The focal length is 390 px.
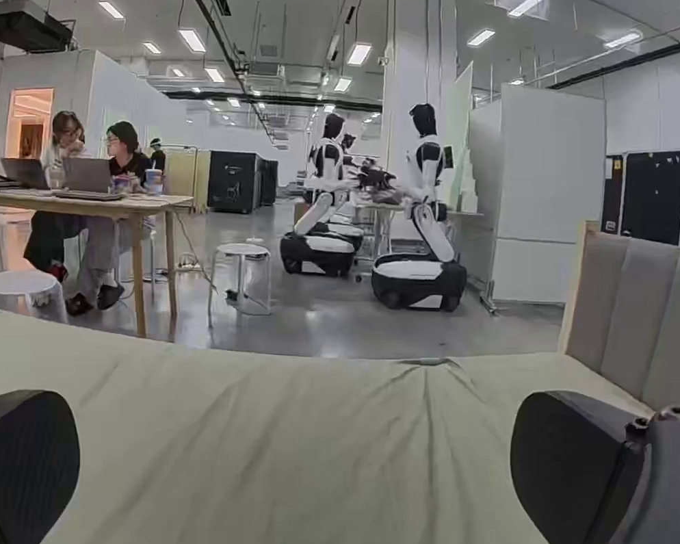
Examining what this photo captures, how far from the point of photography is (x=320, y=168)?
3.535 m

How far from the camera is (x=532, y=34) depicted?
6596mm

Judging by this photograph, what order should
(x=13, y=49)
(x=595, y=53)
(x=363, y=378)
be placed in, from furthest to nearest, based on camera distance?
(x=595, y=53) > (x=13, y=49) > (x=363, y=378)

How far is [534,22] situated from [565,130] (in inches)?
220.56

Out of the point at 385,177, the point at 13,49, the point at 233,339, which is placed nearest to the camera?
the point at 233,339

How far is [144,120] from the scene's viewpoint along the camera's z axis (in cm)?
742.7

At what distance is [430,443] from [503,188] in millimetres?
2626

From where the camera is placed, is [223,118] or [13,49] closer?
[13,49]

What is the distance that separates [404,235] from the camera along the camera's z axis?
4.246 metres

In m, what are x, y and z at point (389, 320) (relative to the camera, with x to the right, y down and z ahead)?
(0.340, 0.337, 2.667)

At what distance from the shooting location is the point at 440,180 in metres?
3.000

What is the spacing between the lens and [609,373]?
2.695ft

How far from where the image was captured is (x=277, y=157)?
314.03 inches

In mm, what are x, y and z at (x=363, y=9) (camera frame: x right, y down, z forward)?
(572, -5001, 6356)

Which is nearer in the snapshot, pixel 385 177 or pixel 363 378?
pixel 363 378

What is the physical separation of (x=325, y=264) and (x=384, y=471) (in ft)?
10.167

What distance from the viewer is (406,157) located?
2.797m

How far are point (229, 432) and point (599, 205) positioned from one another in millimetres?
3321

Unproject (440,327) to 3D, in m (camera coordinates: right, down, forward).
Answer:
(0.678, 0.386, 2.600)

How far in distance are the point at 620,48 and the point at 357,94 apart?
5.828 meters

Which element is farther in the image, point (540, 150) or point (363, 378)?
point (540, 150)

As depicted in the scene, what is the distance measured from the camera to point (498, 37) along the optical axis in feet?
22.528

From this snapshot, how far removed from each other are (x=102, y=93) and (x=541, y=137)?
23.158 feet
